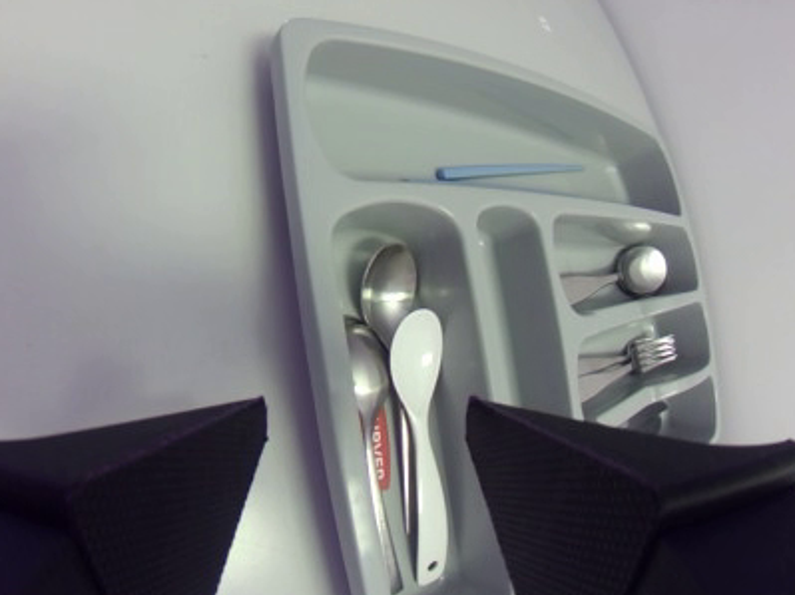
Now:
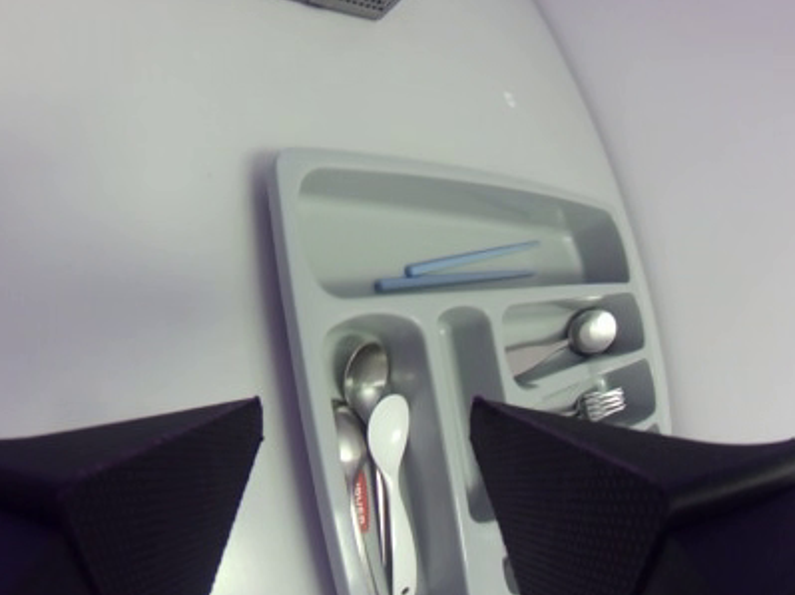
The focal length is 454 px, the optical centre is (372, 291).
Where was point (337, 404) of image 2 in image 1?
[352, 324]
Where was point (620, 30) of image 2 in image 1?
out of view
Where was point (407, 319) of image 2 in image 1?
[440, 212]
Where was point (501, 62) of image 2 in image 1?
out of view
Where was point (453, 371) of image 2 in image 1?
[494, 292]
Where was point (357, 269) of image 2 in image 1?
[379, 164]
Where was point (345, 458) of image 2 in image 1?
[361, 392]
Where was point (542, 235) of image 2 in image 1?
[585, 160]
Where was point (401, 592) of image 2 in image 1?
[427, 566]
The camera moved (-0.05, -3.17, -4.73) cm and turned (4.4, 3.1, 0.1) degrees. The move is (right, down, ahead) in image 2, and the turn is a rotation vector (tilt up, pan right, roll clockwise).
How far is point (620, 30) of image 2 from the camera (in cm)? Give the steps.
In image 1: out of view, so can't triangulate
Depth ≈ 57.7 cm
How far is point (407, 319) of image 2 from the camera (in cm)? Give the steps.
In image 1: (440, 212)
Lens distortion: small
Corrected for the turn = (440, 212) rotated by (-4.4, -3.1, -0.1) degrees = (414, 248)
Disparity in y = 248 - 319 = -71 px
Pixels from centre = 248 - 291 = -43 px
Depth = (focal length * move down - pixels from centre * move ahead) / disparity = (454 * (-3.17) - (-43) * (-4.73)) / (-71) = (-1439.18 - 203.39) / (-71) = -1642.57 / (-71) = 23.1 cm
